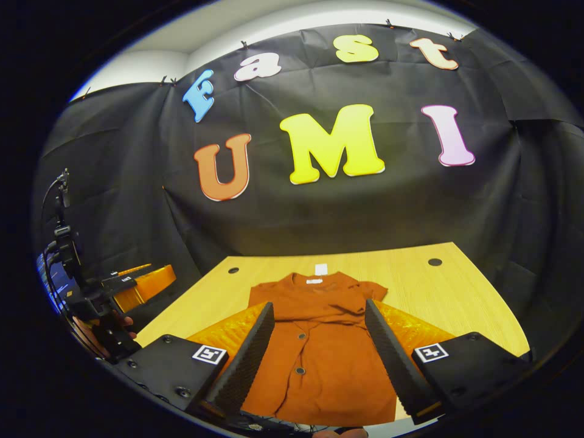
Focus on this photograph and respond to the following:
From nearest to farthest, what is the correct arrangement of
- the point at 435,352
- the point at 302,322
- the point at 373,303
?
1. the point at 435,352
2. the point at 373,303
3. the point at 302,322

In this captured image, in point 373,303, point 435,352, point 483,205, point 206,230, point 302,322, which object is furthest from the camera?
point 206,230

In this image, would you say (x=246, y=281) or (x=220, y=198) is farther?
(x=220, y=198)

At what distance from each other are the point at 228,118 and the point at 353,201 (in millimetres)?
709

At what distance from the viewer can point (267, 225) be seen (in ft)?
2.84

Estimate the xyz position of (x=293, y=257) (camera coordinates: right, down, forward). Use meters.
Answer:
(0.005, 0.203, 0.906)

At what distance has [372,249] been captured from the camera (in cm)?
77.7

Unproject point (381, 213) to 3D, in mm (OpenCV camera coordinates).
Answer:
(344, -27, 702)

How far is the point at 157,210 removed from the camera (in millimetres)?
910

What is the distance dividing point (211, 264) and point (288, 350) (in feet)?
2.81

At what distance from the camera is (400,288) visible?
501 mm

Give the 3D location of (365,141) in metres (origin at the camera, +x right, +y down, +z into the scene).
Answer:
(0.263, -0.330, 0.634)

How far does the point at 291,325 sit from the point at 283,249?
18.87 inches

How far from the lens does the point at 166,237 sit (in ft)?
3.10

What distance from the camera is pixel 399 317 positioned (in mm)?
101

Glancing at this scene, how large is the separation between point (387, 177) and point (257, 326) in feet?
2.31

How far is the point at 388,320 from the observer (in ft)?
0.33

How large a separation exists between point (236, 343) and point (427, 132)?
84.8 cm

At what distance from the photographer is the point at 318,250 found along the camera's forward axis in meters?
0.85

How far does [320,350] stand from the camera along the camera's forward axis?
337mm

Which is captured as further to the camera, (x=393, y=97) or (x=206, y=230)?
(x=206, y=230)

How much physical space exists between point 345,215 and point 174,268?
0.99 m

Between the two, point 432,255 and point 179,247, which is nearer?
point 432,255
